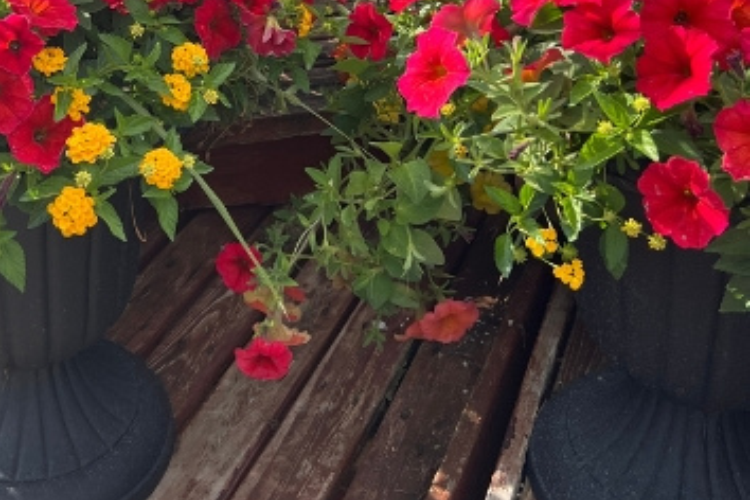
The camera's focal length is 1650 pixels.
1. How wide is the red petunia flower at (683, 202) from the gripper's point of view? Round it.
6 cm
